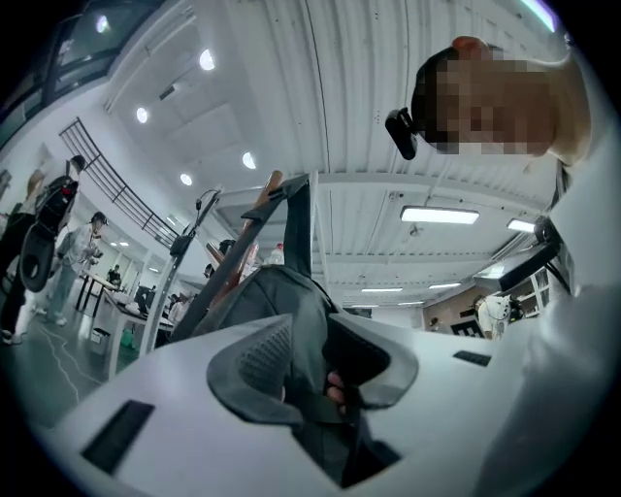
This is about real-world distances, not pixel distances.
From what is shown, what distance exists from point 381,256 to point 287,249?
10.106 feet

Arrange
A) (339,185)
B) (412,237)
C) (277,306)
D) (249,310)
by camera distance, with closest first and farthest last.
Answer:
(249,310) → (277,306) → (339,185) → (412,237)

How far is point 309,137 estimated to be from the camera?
1.237m

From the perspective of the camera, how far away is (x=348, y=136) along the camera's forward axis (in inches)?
46.85

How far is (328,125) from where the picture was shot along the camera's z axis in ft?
3.693

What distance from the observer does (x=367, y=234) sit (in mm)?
2454

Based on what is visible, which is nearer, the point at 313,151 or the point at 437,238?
the point at 313,151

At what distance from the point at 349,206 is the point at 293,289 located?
6.307 ft

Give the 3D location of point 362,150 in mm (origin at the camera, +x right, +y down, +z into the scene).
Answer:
(534, -974, 1296)

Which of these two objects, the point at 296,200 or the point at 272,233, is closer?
the point at 296,200

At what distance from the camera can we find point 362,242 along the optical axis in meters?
2.661

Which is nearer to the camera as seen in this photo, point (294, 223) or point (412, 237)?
point (294, 223)

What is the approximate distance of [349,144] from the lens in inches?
49.46

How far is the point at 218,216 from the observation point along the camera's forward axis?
763 mm

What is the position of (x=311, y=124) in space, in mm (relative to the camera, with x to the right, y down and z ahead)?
(18, -1124, 1127)

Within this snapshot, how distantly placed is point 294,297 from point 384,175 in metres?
1.705

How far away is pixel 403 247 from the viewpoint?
2.634 metres

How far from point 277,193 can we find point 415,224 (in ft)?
6.790

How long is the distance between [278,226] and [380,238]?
86.33 inches

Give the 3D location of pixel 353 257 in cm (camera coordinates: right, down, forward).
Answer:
(93.5, 24.7, 305.9)

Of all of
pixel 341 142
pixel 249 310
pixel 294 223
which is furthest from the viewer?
pixel 341 142

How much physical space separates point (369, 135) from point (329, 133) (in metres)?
0.383

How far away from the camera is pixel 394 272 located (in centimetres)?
345.9
